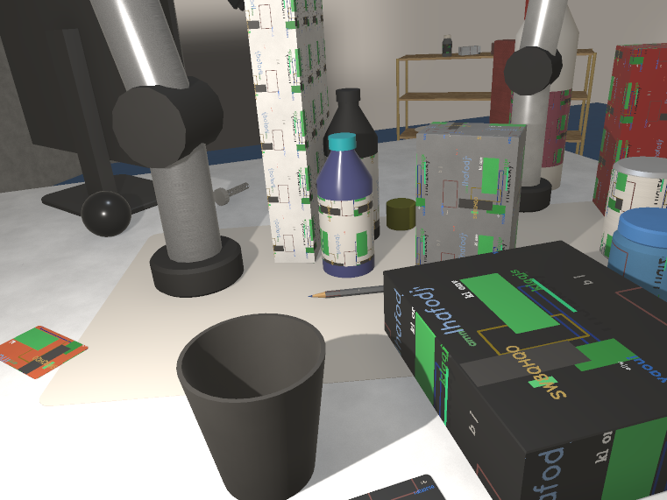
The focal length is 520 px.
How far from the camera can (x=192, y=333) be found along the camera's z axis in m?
0.517

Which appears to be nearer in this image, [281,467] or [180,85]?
[281,467]

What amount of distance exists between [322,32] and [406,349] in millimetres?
461

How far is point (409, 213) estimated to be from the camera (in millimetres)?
712

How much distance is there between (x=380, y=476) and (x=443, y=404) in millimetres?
70

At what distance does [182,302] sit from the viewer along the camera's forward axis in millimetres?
575

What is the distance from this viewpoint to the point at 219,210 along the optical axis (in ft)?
2.763

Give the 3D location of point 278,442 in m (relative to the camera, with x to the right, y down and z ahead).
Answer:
(-0.032, 0.112, 0.303)

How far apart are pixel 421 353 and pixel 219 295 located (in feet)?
0.866

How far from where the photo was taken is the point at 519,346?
1.177ft

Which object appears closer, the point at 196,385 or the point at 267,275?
the point at 196,385

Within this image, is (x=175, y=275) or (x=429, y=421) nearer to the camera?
(x=429, y=421)

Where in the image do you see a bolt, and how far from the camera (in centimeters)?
(224, 195), 84.8 centimeters

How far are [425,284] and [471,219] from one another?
116 millimetres

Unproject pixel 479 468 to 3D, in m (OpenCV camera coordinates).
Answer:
(0.094, 0.140, 0.335)

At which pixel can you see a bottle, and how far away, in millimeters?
(345, 210), 569 millimeters

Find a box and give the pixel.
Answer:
(642, 109)

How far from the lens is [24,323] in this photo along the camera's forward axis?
1.819 feet

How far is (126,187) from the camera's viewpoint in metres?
0.955

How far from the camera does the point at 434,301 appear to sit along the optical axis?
419mm
